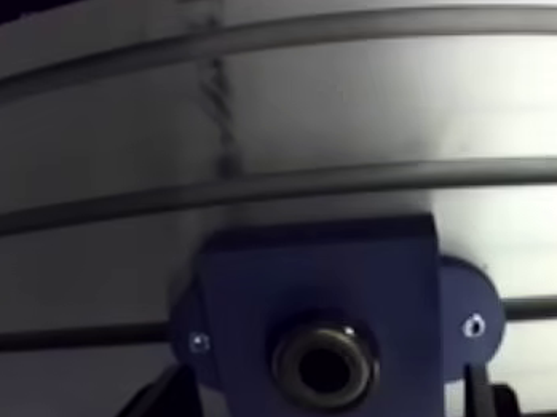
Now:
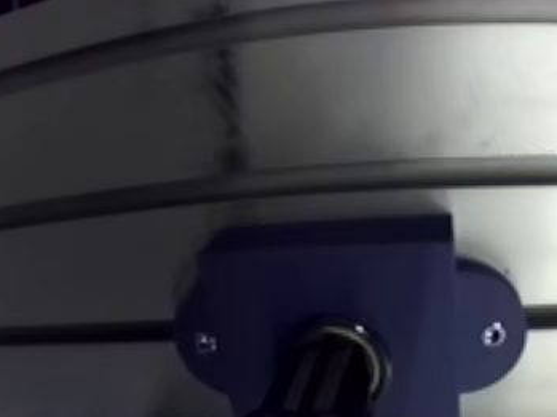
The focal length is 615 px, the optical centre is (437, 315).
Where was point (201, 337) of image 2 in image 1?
[195, 337]
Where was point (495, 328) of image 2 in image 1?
[475, 320]
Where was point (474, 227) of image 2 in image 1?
[455, 226]
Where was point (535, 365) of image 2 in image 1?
[514, 354]
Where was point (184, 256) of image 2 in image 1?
[178, 259]
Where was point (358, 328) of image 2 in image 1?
[346, 329]
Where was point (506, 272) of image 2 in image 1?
[485, 267]
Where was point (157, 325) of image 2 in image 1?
[152, 326]
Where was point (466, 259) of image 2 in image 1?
[448, 256]
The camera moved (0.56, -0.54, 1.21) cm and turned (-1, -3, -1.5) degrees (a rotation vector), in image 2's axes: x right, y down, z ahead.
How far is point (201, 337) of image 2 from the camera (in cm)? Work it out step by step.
In image 1: (195, 337)
Lens distortion: too large to triangulate
Depth by eye ≈ 19.8 cm
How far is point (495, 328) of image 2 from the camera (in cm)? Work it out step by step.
In image 1: (475, 320)
Lens distortion: small
Corrected for the turn = (475, 320) rotated by (1, 3, 1.5) degrees = (507, 311)
Disparity in y = 311 − 328 = -17 px
Pixels from centre = 311 − 315 = -4 px
Depth = (focal length × move down − pixels from centre × move ahead) ÷ disparity = (615 × (-0.54) − (-4) × 1.21) ÷ (-17) = (-332.1 − (-4.84)) ÷ (-17) = -327.26 ÷ (-17) = 19.3 cm
